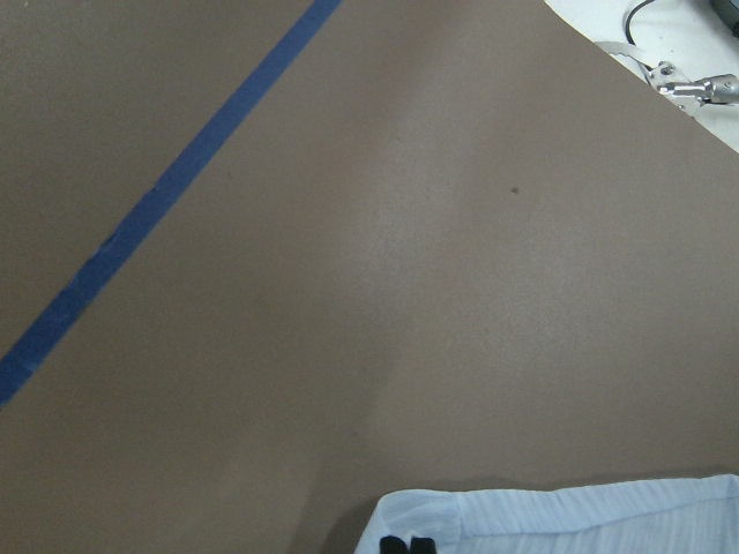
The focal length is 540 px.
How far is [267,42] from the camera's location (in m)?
0.233

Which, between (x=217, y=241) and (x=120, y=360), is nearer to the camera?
(x=120, y=360)

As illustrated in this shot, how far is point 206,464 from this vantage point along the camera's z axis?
17.9 centimetres

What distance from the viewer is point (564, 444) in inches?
8.79

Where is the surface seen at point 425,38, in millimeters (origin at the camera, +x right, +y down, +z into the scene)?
(27, -118, 262)

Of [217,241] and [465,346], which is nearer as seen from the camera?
[217,241]

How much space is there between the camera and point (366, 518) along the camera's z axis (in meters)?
0.190

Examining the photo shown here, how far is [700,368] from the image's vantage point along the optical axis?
0.846 feet

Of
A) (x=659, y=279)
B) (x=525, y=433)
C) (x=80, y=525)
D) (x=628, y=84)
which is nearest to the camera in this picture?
(x=80, y=525)

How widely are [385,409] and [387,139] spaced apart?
117 mm

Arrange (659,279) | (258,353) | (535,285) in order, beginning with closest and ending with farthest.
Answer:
(258,353), (535,285), (659,279)

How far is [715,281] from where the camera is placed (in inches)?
10.94

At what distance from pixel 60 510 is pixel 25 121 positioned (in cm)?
13.3

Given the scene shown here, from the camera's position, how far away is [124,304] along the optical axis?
185 millimetres

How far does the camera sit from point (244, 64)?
0.742 ft

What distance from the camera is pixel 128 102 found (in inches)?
8.09

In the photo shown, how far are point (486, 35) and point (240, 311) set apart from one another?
0.191 meters

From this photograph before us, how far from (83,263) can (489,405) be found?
6.32 inches

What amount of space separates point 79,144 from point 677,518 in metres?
0.285

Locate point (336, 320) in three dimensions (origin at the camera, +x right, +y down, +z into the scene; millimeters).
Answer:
(-13, 15, 207)

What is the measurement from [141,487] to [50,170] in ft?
0.374

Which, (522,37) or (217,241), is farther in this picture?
(522,37)

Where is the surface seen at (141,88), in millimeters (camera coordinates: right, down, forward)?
(-89, -75, 209)
